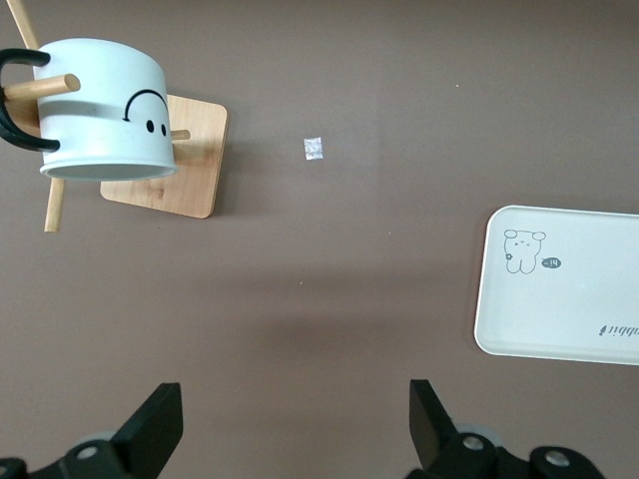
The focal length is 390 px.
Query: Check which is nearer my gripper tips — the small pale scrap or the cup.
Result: Nearer: the cup
